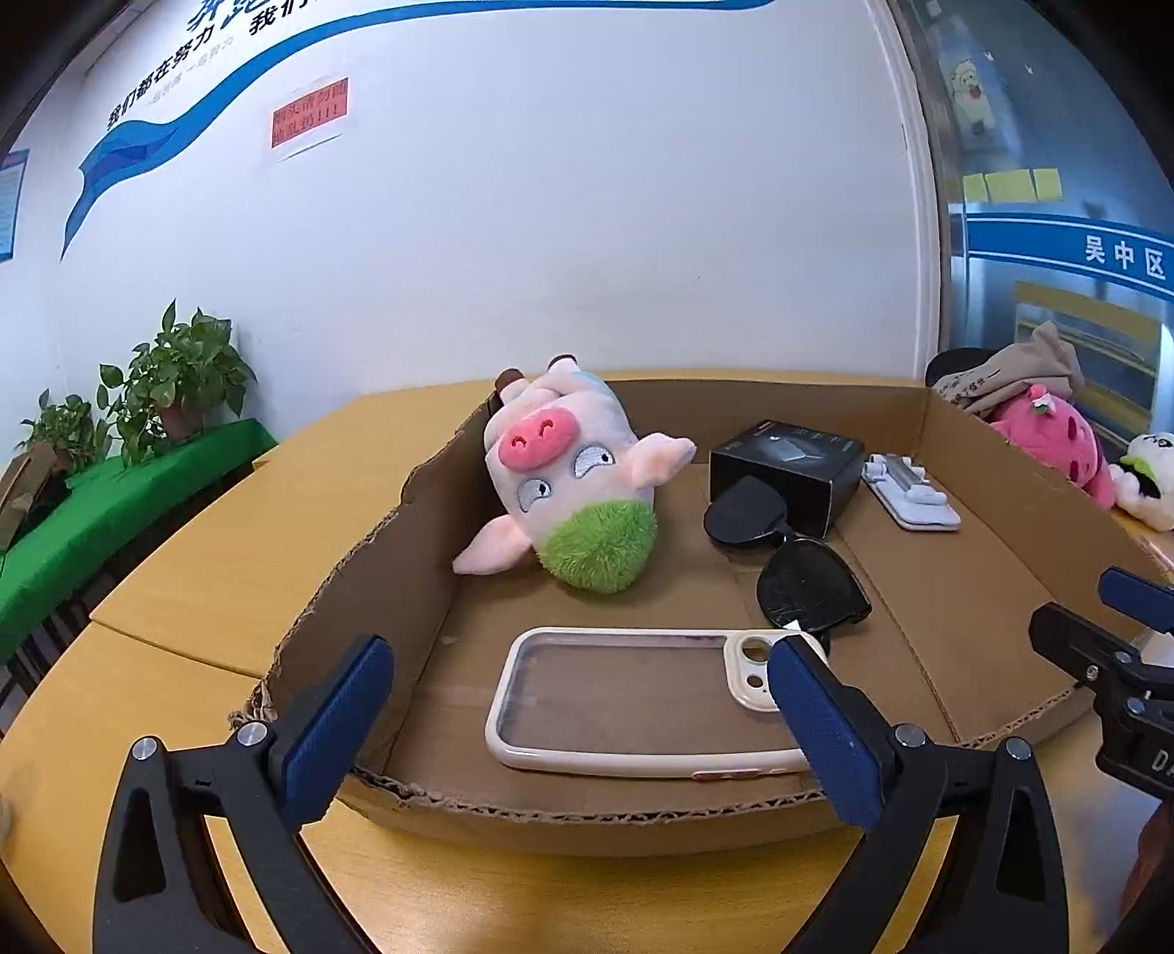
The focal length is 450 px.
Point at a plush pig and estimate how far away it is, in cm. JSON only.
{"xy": [569, 481], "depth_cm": 23.1}
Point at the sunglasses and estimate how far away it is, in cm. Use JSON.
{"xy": [797, 562], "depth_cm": 23.2}
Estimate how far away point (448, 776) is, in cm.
15.6
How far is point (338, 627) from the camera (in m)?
0.15
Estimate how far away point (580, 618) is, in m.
0.24
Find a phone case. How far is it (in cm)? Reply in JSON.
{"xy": [639, 698], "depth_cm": 19.0}
